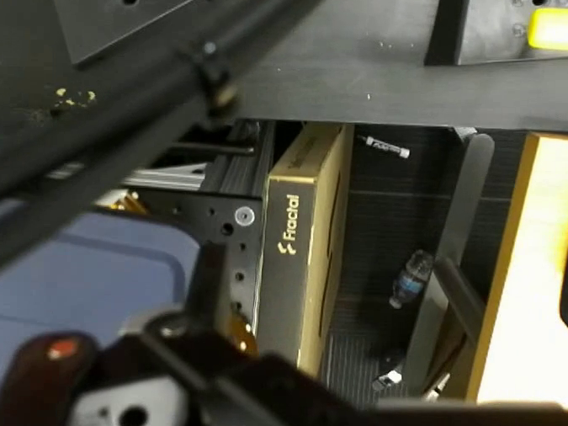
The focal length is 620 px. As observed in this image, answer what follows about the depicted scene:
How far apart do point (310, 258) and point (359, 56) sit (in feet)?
0.784

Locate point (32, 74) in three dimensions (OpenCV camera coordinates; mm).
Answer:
(-212, -117, 514)

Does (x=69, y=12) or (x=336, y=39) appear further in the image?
(x=336, y=39)

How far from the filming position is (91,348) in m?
0.108

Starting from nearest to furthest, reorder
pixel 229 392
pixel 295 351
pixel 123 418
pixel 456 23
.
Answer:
pixel 229 392 < pixel 123 418 < pixel 456 23 < pixel 295 351

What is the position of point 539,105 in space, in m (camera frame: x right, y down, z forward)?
(0.216, -0.091, 0.522)

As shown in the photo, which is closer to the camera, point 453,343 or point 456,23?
point 456,23

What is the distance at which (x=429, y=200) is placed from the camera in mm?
1335

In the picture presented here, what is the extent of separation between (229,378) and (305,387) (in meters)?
0.012

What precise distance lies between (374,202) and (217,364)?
1.257m

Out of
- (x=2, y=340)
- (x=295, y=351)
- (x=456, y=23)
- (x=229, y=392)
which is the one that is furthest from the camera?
(x=295, y=351)

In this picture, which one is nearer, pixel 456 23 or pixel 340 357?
pixel 456 23

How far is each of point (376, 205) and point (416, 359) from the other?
0.356m

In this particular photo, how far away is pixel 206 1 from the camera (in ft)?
1.635

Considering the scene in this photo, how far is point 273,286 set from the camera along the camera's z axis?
0.662 metres

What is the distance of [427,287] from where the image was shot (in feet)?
4.464

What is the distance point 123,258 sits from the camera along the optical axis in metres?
0.421

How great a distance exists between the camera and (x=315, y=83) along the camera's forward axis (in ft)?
1.703

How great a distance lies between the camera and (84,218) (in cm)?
41.2

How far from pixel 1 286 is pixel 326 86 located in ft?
0.972

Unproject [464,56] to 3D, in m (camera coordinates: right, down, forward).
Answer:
(0.137, -0.120, 0.470)

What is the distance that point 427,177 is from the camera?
4.322 ft

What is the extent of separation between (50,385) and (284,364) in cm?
3.7
